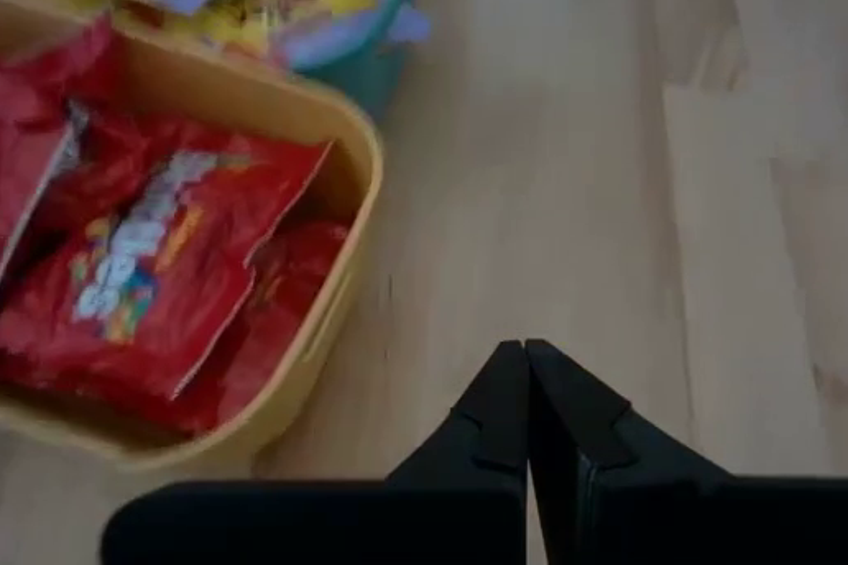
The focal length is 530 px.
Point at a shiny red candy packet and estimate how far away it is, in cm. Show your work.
Position in the image: (119, 312)
Opposite edges: (64, 391), (236, 133)
Size in pixels = sqrt((236 - 64)**2 + (391 - 133)**2) = 310 px
Real size ~ 8.1 cm
Distance from the camera = focal length * real size / size in pixels = 530 * 8.1 / 310 = 13.8 cm
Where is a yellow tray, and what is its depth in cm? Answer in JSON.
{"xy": [235, 96], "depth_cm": 15.3}
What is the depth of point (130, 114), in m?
0.158
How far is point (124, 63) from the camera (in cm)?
15.2
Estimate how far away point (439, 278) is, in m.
0.195
